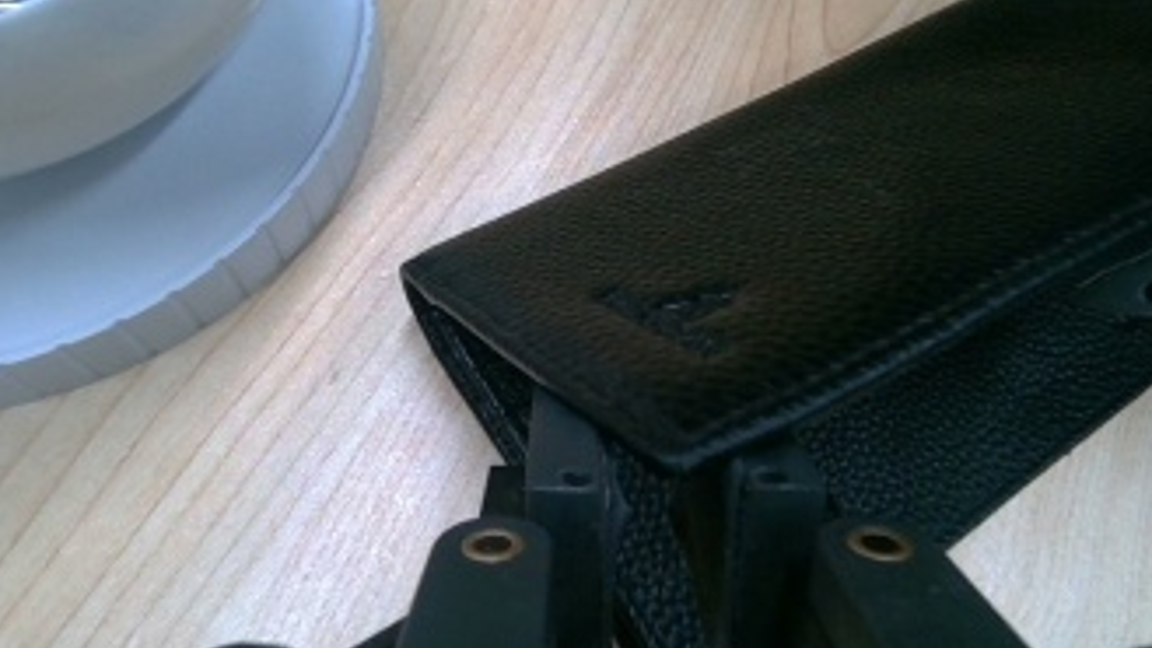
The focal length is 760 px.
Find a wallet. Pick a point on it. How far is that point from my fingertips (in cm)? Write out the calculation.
Where the fingertips would meet: at (628, 432), depth ≈ 11.4 cm
Wallet: at (807, 288), depth ≈ 9.2 cm
Ahead = object depth − fingertip depth = 9.2 − 11.4 = -2.2 cm
Right of the fingertips ≈ 2.0 cm
Down from the fingertips ≈ -1.9 cm
Distance = √(ahead² + right² + down²) = √((-2.2)² + 2.0² + (-1.9)²) = 3.5 cm
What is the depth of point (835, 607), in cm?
6.7
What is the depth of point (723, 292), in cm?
9.5
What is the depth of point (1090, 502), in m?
0.160
